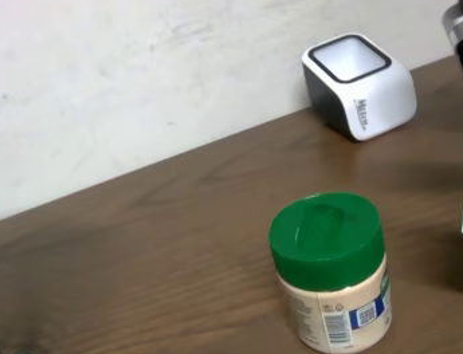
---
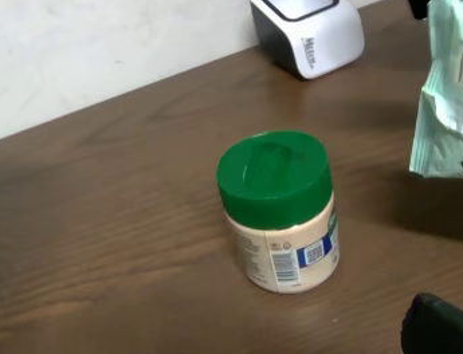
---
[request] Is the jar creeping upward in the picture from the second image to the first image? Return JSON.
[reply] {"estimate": "no"}
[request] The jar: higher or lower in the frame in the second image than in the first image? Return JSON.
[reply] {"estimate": "higher"}
